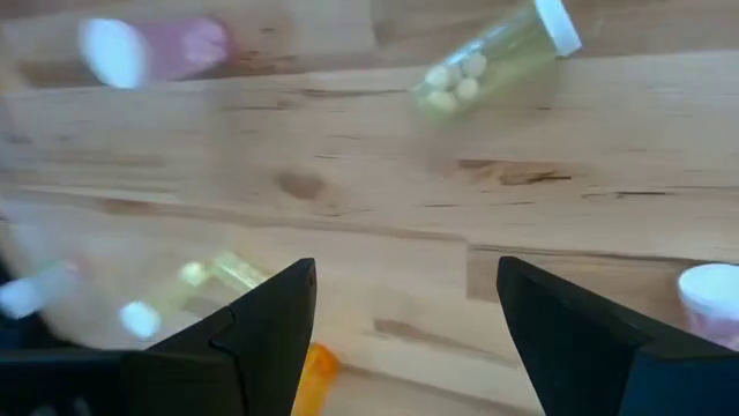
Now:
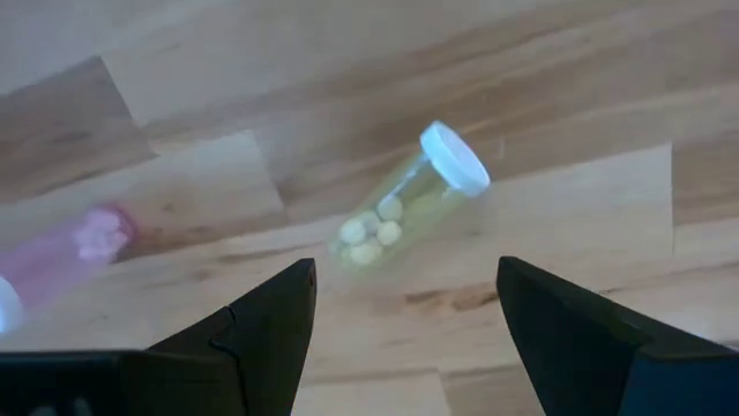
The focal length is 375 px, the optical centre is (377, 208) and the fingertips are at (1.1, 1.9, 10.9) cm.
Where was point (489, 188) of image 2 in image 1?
[572, 65]
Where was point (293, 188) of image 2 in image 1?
[391, 32]
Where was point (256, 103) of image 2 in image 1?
out of view
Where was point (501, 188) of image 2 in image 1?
[584, 68]
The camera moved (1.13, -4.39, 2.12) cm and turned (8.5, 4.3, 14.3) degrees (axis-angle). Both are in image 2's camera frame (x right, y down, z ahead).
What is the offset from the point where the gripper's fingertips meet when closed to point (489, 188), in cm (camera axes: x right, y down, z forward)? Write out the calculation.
Match in image 1: (572, 65)
Lens distortion: small
Without the rotation = (572, 65) rotated by (-8.5, -4.3, -14.3) degrees = (498, 92)
Parallax in y = 92 - 188 = -96 px
Pixels from centre = 92 - 208 = -116 px
Depth = (focal length * move down - pixels from centre * move ahead) / parallax = (375 * (-4.39) - (-116) * 2.12) / (-96) = (-1646.25 - (-245.92)) / (-96) = -1400.33 / (-96) = 14.6 cm
Right of the camera = (x - centre x) * depth / focal length = (489 - 377) * 14.6 / 375 = 4.4 cm
Down from the camera = (y - centre y) * depth / focal length = (188 - 208) * 14.6 / 375 = -0.8 cm
Offset = (right, down, depth) - fingertips = (4.4, -0.8, 14.6) - (1.1, 1.9, 10.9) = (3.3, -2.7, 3.7) cm
If I closed now, would that point be between the fingertips? no
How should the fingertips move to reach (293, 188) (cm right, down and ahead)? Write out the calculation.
Match in image 1: (391, 32)
Lens distortion: small
Without the rotation = (391, 32) rotated by (-8.5, -4.3, -14.3) degrees = (328, 100)
Parallax in y = 100 - 188 = -88 px
Pixels from centre = 100 - 208 = -108 px
Depth = (focal length * move down - pixels from centre * move ahead) / parallax = (375 * (-4.39) - (-108) * 2.12) / (-88) = (-1646.25 - (-228.96)) / (-88) = -1417.29 / (-88) = 16.1 cm
Right of the camera = (x - centre x) * depth / focal length = (293 - 377) * 16.1 / 375 = -3.6 cm
Down from the camera = (y - centre y) * depth / focal length = (188 - 208) * 16.1 / 375 = -0.9 cm
Offset = (right, down, depth) - fingertips = (-3.6, -0.9, 16.1) - (1.1, 1.9, 10.9) = (-4.7, -2.8, 5.2) cm
If I closed now, would that point be between the fingertips? no
